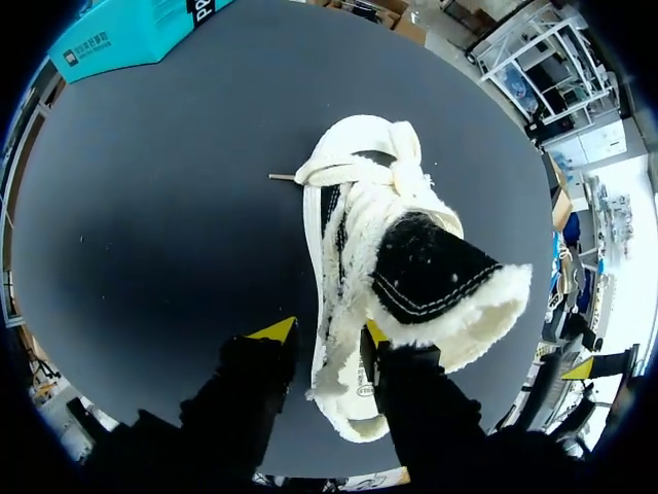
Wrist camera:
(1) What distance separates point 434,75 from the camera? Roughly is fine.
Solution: About 24 centimetres.
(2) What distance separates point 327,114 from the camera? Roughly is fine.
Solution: About 18 centimetres.
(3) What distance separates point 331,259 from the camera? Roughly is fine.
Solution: About 12 centimetres.
